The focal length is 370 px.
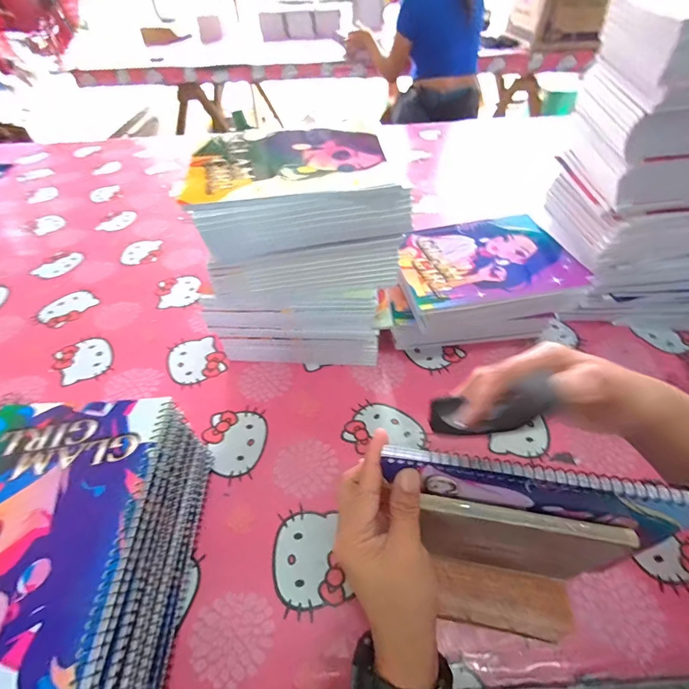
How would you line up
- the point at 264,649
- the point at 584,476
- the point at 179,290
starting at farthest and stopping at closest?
the point at 179,290, the point at 264,649, the point at 584,476

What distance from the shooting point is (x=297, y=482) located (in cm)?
38.8

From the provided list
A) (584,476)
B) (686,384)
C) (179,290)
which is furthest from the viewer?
(179,290)

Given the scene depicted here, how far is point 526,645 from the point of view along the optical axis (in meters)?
0.293

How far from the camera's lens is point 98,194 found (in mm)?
835

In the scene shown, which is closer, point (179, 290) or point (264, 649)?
point (264, 649)

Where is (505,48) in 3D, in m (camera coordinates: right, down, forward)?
(0.806, -1.481, 1.850)

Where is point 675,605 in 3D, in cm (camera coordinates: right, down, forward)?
(27.5, 21.7, 30.7)

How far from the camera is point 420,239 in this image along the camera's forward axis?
1.587 feet

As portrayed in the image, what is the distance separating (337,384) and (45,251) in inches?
24.72

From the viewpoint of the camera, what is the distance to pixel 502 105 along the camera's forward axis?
79.17 inches

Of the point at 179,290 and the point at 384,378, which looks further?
the point at 179,290

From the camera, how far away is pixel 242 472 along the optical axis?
1.300ft

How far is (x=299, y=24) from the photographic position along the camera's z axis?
213.7cm

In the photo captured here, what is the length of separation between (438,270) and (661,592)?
0.362 m

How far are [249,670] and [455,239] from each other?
490mm

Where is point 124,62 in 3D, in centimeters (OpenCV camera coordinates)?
(-115.7, -148.8, 195.0)

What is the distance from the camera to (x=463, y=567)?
32.5 cm

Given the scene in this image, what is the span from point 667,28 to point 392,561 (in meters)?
0.460

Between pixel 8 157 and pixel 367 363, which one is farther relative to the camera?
pixel 8 157

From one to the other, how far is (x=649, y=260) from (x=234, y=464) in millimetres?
537

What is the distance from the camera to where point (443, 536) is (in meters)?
0.340

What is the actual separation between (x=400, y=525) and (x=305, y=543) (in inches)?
5.82
